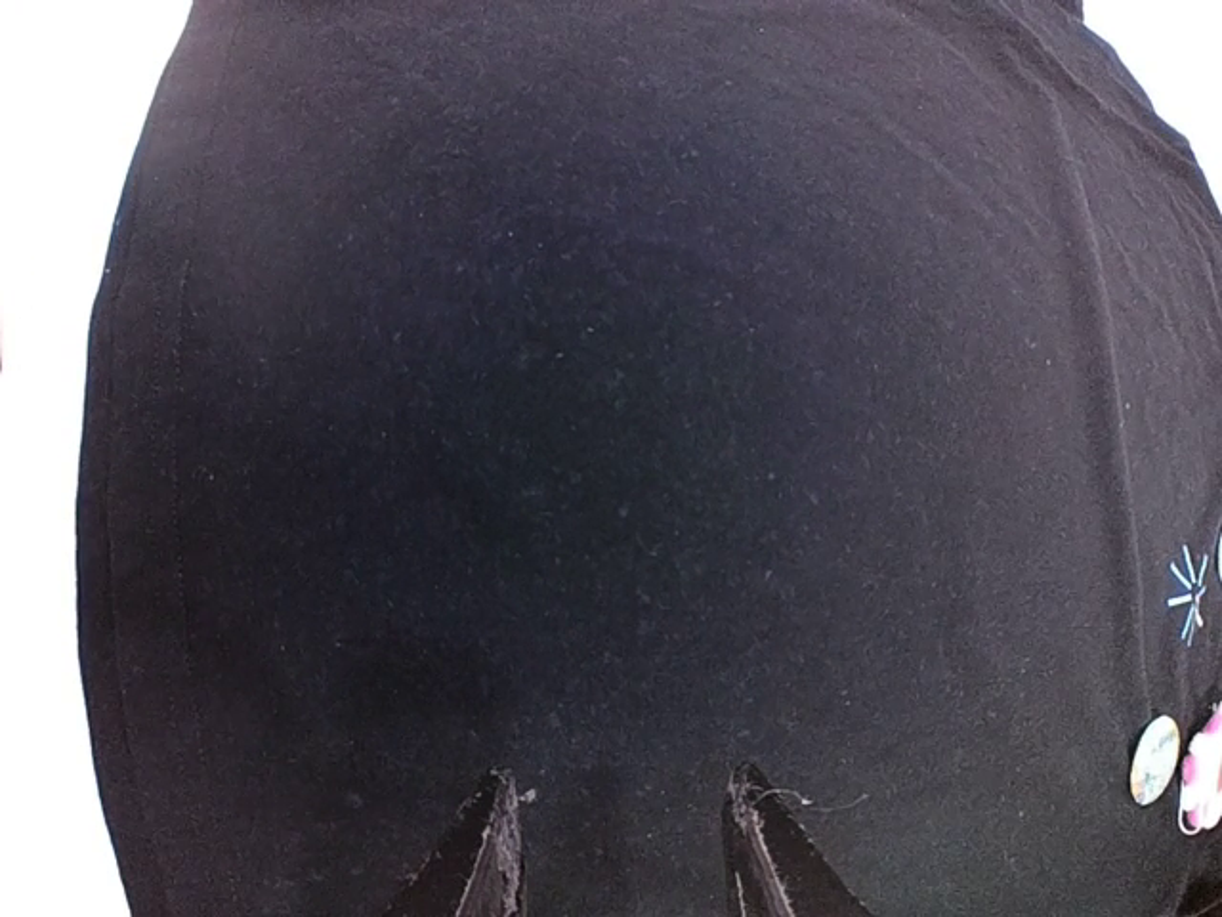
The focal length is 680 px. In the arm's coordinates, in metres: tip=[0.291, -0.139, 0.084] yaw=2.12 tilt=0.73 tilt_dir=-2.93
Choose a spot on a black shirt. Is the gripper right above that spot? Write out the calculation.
Black shirt: pixel (611, 419)
Going straight down, the gripper lands at: (536, 721)
Gap right in the image ≈ 0.020 m
Gap up in the image ≈ 0.081 m
Image right, in the arm's axes = (cos(yaw), sin(yaw)) = (cos(2.12), sin(2.12)) = (-0.522, 0.853)
Image up, in the arm's axes = (-sin(yaw), cos(yaw)) = (-0.853, -0.522)
Move = gap right × image right + gap up × image up = 0.020 × (-0.522, 0.853) + 0.081 × (-0.853, -0.522) = (-0.080, -0.025) m
Target = tip + move = (0.291, -0.139) + (-0.080, -0.025) = (0.211, -0.164) m
Distance to move = √((-0.080)² + (-0.025)²) = 0.084 m
Lined up (within 0.02 m)? 0.084 ≥ 0.02, so no
